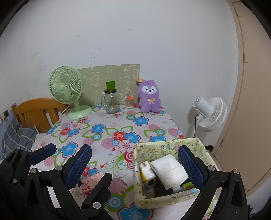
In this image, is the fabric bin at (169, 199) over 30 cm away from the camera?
nope
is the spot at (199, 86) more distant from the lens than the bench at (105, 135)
yep
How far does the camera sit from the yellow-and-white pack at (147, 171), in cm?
20.9 cm
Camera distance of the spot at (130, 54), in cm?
59.7 cm
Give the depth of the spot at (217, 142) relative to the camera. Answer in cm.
102.4 cm
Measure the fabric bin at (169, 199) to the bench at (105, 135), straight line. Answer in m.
0.373 m
